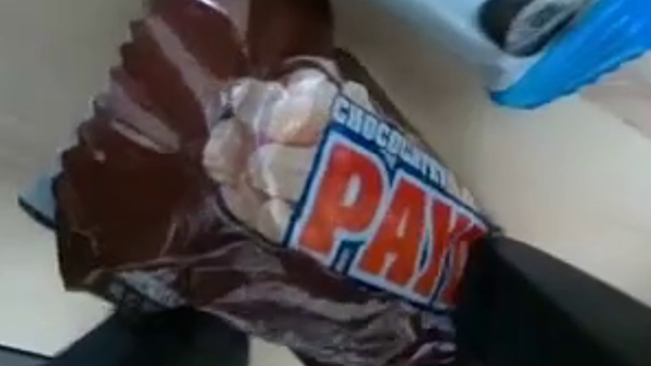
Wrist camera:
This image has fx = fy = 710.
Query: distance from camera to the brown candy @ (275, 277)?
Result: 0.079 m
Query: Is distance camera to the spot at (286, 307) smaller than 0.16 m? (Y/N)
Result: Y
Query: How far is the spot at (250, 112) located from the brown candy @ (275, 277)?
Result: 0.019 m
